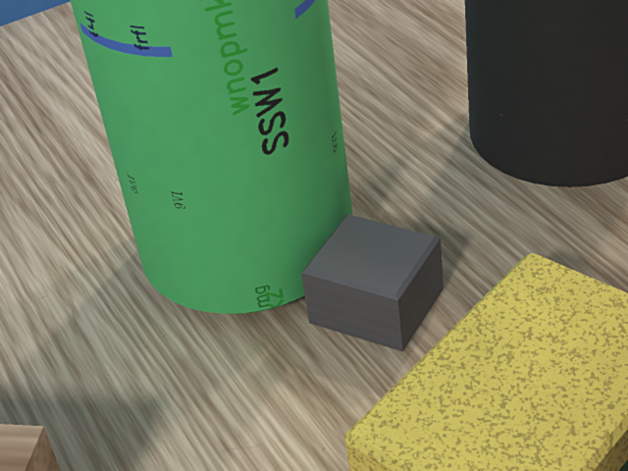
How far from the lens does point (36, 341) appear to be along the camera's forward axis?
414 millimetres

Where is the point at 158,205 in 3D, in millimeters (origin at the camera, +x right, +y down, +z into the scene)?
(-49, -9, 382)

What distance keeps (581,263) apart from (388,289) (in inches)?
3.04

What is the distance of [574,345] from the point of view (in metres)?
0.35

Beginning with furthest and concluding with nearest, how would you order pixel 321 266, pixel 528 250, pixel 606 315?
pixel 528 250, pixel 321 266, pixel 606 315

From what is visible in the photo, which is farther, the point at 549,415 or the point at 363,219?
the point at 363,219

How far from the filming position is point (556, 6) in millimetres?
398

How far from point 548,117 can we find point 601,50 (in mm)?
32

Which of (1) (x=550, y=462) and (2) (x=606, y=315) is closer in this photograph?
(1) (x=550, y=462)

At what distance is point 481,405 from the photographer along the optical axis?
1.109ft

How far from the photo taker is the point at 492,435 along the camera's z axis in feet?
1.08

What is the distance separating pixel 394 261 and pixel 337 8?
0.21 metres

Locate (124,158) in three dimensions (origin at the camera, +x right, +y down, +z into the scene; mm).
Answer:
(-59, -24, 380)

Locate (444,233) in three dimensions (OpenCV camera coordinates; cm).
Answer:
(4.6, -0.1, 43.3)

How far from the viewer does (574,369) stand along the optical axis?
344 millimetres

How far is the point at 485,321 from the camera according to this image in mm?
363

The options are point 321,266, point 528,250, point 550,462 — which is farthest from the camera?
point 528,250

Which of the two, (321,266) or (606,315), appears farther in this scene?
(321,266)

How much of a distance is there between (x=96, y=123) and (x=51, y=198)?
0.05 metres

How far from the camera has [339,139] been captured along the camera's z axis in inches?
15.55

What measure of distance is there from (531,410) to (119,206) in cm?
19.7

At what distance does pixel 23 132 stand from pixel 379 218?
165 mm

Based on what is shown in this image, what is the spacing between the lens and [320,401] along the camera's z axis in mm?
379
